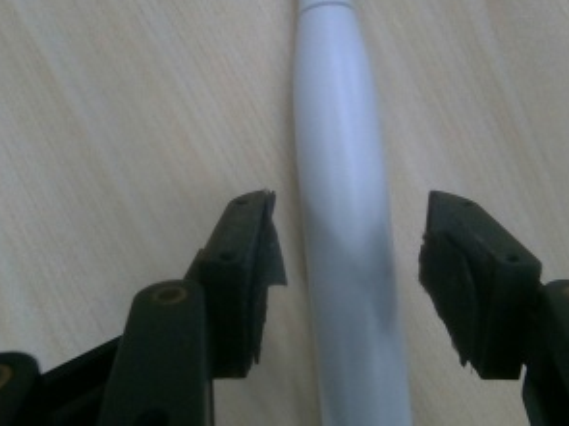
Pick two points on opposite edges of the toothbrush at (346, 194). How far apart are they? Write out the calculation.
Actual size ≈ 2.5 cm
Opposite edges: (302, 199), (386, 191)
Apparent size = sqrt((386 - 302)^2 + (199 - 191)^2) = 84 px
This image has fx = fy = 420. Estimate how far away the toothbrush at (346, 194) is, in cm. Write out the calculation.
Distance from the camera = focal length * actual size / apparent size = 420 * 2.5 / 84 = 12.5 cm
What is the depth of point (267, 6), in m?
0.136
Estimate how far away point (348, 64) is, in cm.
12.5
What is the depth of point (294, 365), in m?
0.135
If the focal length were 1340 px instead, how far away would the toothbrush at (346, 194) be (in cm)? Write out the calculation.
Distance from the camera = focal length * actual size / apparent size = 1340 * 2.5 / 84 = 39.9 cm
